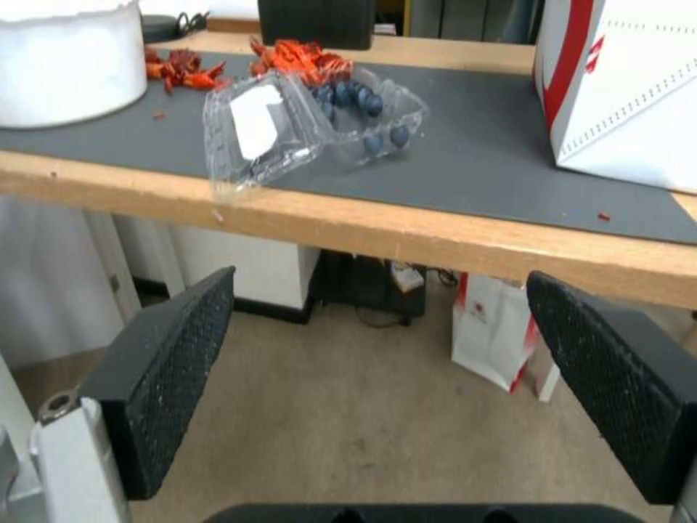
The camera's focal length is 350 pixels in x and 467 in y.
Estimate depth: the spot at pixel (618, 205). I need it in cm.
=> approx. 29.7 cm
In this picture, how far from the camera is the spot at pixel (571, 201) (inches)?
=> approx. 11.8 in
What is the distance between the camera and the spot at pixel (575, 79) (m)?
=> approx. 0.317 m
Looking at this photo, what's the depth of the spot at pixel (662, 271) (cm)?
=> approx. 23.9 cm
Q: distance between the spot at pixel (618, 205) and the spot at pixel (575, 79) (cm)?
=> approx. 9.4 cm
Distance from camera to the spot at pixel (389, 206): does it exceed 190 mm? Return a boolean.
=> true
